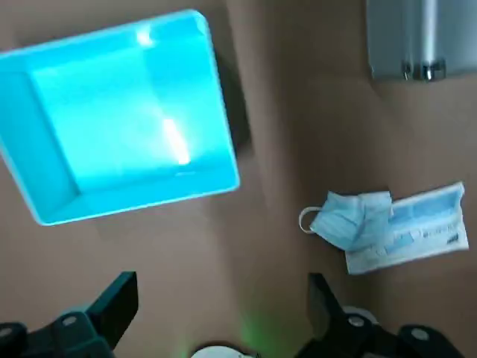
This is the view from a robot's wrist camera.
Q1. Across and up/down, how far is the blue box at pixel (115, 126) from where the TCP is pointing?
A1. About 21.2 cm to the left and 10.4 cm up.

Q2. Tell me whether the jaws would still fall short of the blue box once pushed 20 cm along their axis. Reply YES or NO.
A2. YES

